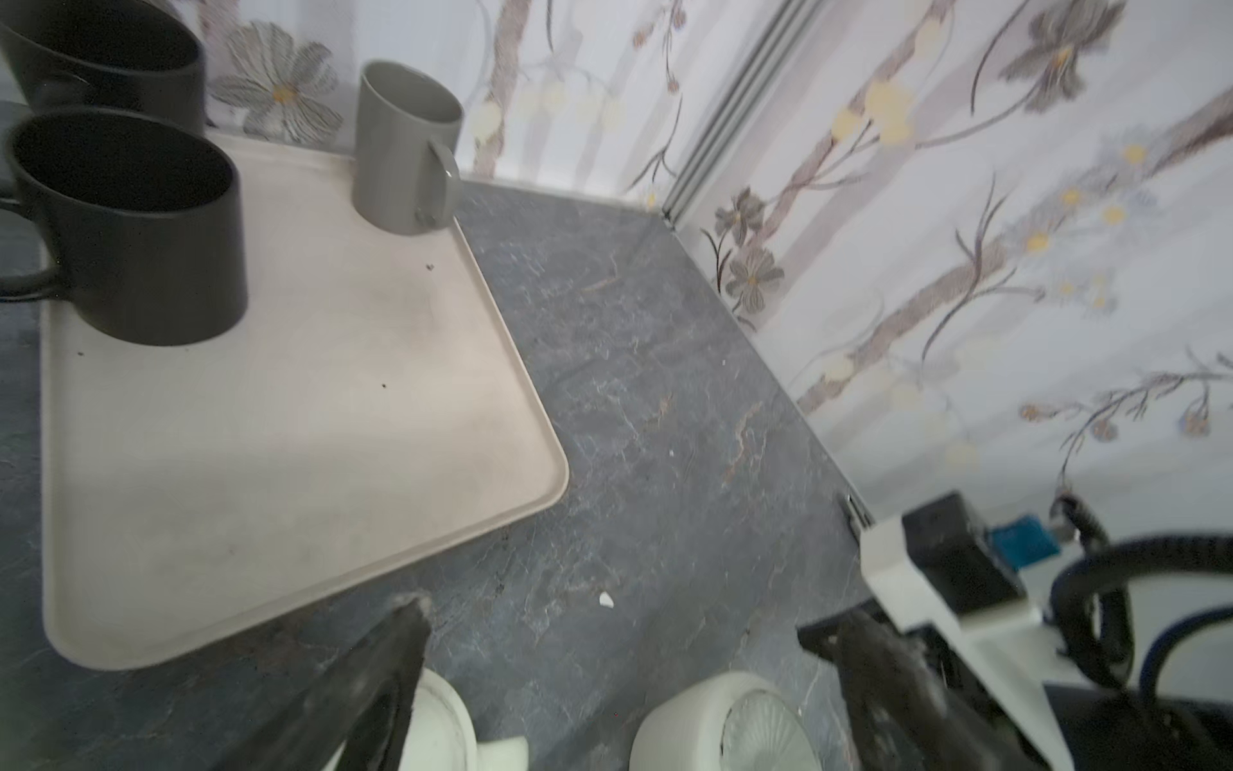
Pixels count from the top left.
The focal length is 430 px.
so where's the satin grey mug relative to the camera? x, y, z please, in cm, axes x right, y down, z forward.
(-19.6, -18.0, 36.3)
